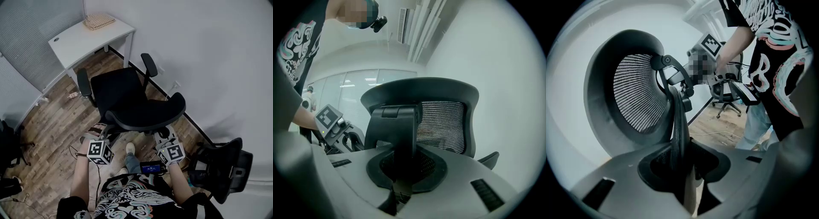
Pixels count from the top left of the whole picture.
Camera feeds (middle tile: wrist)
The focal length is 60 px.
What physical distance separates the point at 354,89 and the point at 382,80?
79.3cm

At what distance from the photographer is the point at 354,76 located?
4.595 feet

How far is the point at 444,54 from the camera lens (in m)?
0.900

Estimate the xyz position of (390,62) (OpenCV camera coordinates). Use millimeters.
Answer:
(-548, -1334, 1613)

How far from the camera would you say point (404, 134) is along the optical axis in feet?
0.242

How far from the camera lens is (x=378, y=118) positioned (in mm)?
87

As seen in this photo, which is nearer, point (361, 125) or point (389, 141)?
point (389, 141)

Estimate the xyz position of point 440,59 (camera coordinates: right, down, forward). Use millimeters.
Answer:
(624, -1012, 1067)

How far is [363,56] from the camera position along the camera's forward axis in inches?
58.19

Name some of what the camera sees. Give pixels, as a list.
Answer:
- black back bracket [396,128]
- mesh panel [442,124]

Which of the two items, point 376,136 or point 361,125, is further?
point 361,125

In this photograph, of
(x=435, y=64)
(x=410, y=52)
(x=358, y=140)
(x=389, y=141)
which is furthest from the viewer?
(x=410, y=52)

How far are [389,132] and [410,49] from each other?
6.513ft

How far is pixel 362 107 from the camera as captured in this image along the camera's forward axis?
4.520 feet

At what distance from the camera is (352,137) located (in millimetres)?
166

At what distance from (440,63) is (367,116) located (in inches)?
78.61

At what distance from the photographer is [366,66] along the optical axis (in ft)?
4.839

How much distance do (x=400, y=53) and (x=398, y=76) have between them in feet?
3.037
